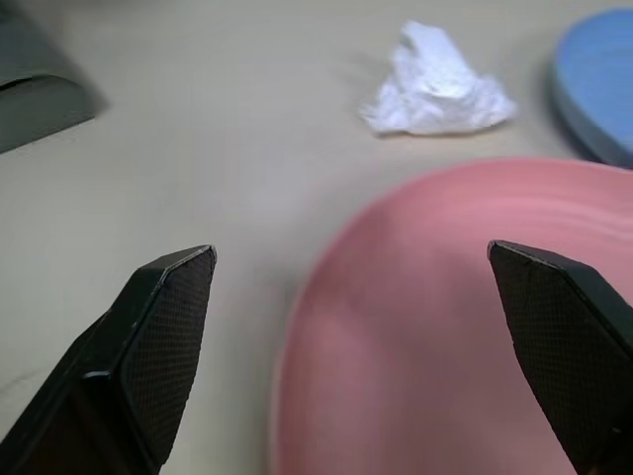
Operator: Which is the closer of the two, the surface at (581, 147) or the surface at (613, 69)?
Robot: surface at (581, 147)
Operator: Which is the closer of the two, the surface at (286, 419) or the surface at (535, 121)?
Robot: surface at (286, 419)
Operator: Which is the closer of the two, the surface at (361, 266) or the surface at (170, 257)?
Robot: surface at (170, 257)
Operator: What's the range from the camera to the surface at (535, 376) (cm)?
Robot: 7.8
